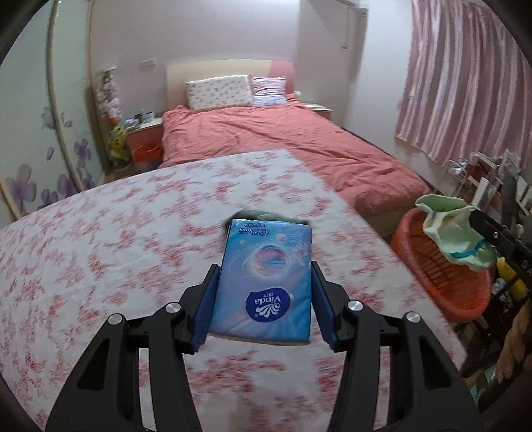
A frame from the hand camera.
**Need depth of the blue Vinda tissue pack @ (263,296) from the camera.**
around 97 mm

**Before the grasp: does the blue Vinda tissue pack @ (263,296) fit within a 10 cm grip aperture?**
yep

